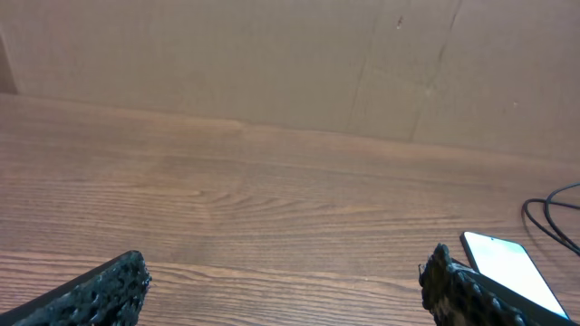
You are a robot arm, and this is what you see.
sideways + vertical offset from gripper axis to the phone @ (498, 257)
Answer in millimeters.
251 millimeters right and 184 millimeters down

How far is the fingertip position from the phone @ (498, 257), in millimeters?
~367 millimeters

